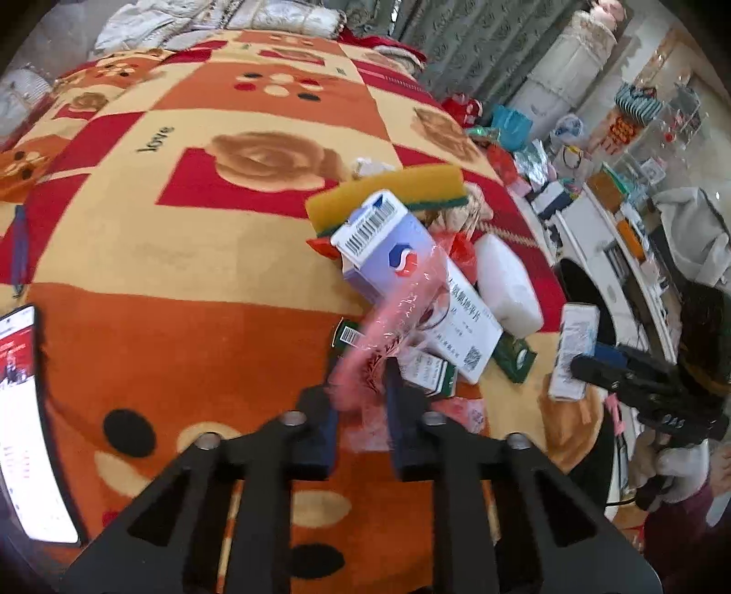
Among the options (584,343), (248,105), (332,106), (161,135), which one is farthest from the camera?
(332,106)

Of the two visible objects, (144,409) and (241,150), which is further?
(241,150)

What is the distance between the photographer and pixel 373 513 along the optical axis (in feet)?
0.408

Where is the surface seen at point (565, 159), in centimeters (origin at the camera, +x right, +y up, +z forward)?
(151.5, 103.4, 149.4)

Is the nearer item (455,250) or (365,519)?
(365,519)

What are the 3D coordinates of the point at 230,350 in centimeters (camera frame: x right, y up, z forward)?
(-7.5, -2.9, 14.6)

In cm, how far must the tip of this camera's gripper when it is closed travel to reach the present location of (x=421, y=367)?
4.2

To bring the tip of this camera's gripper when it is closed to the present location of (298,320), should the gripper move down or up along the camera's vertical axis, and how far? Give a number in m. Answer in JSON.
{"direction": "up", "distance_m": 0.021}

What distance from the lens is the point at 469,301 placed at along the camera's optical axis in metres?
0.166

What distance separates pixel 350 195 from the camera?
154mm

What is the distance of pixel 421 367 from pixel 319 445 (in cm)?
9.5

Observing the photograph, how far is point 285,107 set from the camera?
0.982 ft

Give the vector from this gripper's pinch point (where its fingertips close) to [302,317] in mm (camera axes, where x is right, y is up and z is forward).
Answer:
(-37, 23, 42)

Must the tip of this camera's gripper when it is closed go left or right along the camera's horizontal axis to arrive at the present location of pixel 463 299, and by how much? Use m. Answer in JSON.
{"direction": "right", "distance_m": 0.062}

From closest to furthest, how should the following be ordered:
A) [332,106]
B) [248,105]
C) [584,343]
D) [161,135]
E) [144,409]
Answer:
[144,409], [584,343], [161,135], [248,105], [332,106]

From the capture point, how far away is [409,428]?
3.04 inches

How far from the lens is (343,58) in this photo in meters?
0.556

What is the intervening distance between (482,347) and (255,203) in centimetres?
19.9

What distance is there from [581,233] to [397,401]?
198.0 centimetres

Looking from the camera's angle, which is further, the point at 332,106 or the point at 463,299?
the point at 332,106

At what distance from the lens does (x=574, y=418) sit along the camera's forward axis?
21.5cm

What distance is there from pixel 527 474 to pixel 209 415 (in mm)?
144

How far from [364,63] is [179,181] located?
27.22 inches

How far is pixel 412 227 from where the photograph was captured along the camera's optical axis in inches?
5.86

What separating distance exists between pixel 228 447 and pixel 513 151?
8.090 ft

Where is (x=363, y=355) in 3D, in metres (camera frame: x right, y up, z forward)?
(0.001, -0.023, 0.112)

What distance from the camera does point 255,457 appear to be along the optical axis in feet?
0.200
